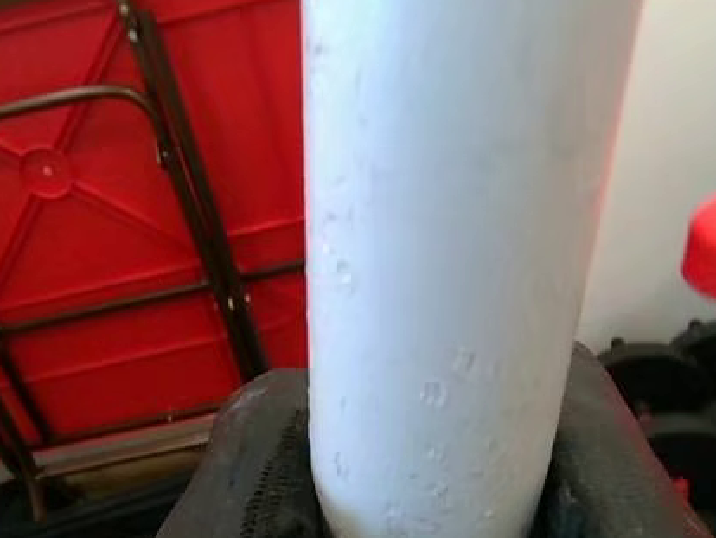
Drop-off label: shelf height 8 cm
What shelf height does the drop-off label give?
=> 8 cm
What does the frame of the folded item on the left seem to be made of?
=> The frame seems to be made of metal.
is the point at (507, 118) nearer to camera compared to the point at (218, 2)
Format: JSON
=> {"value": true}
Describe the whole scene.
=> A white cylindrical object with small marks on its surface stands upright between two dark gripper fingers. Behind it on the left is a red panel with a dark folding frame, which looks like a folded table or chair. On the right are a pale wall, part of a bright red object and some dark rounded objects near the bottom.
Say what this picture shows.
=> A smooth white cylinder is held between two dark gripper fingers, with a red folded item and some dark objects behind it.
Which is closer to where the photo was taken from, the spot located at (460, 227) or the point at (215, 362)? Format: JSON
=> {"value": "spot located at (460, 227)"}
Estimate the camera's range to the point at (223, 222). In inches, please. Format: JSON
=> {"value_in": 35.5}
